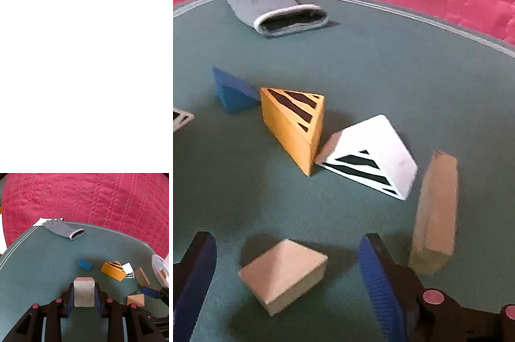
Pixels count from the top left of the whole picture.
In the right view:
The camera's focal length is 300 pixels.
Q: How far is the plain wooden wedge seen at (284, 275) from me, looking through this camera in inches?
A: Approximately 4.5 inches
Q: Where along the depth axis is the white striped wedge seen at (367, 159), counting from the camera in inches?
A: Approximately 6.1 inches
Q: The orange striped wedge seen at (295, 123) nearer to the lens than the spot at pixel (415, 62)?
A: Yes
Q: How far away does the blue wedge seen at (232, 89) sit from the point where this was shot in inches?
A: Approximately 7.4 inches
Q: Is the spot at pixel (416, 319) nearer the camera than the wooden plank block seen at (435, 215), or is it the reverse?
A: The spot at pixel (416, 319)
Q: How far is the spot at pixel (205, 88) from where the picture was taken in inches?
A: Approximately 8.6 inches
